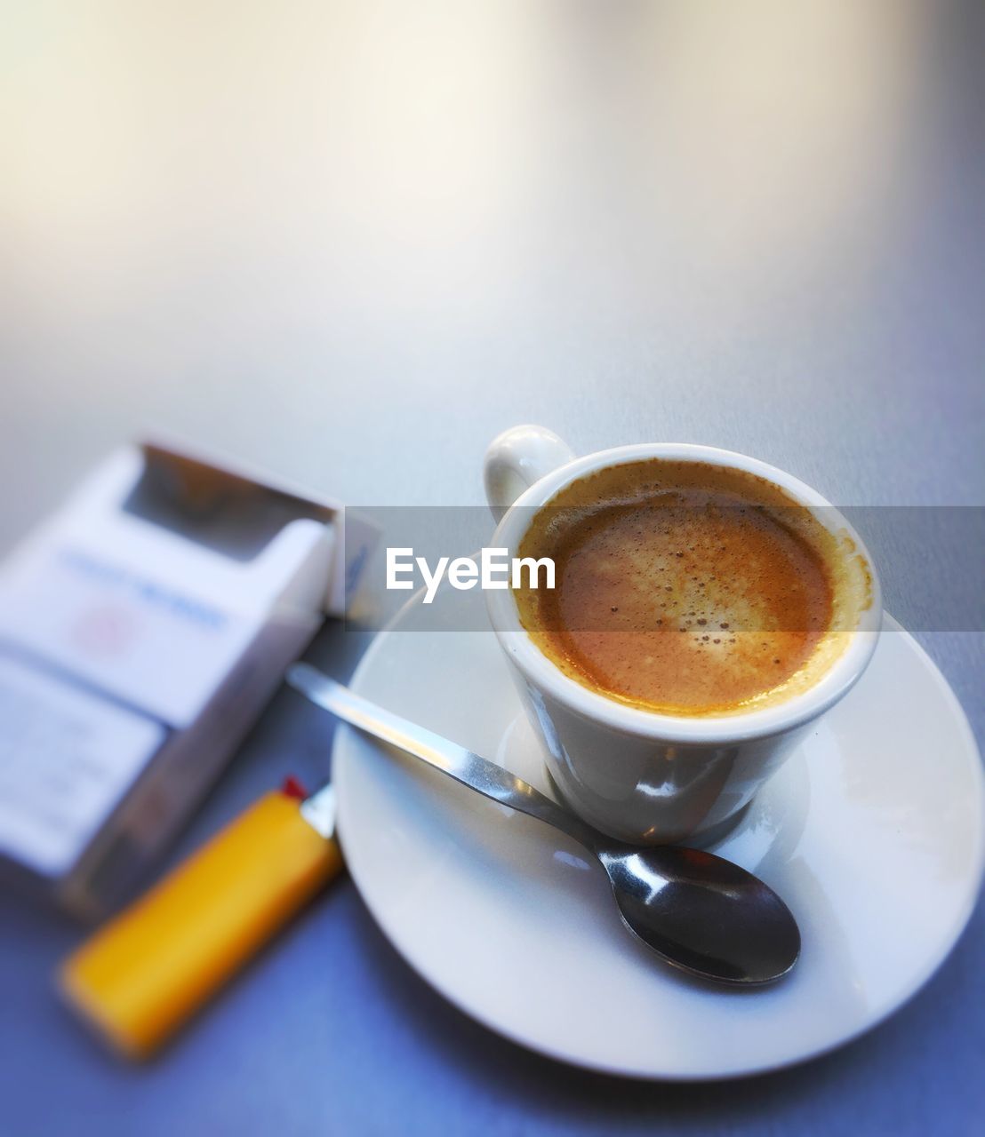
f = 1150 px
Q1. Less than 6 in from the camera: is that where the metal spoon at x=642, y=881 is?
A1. no

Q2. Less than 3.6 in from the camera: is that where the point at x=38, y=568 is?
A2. no

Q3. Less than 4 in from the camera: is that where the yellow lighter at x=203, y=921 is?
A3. no

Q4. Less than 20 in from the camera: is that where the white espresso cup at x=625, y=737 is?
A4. yes

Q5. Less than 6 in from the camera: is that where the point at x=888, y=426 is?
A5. no

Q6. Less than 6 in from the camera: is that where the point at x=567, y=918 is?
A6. no

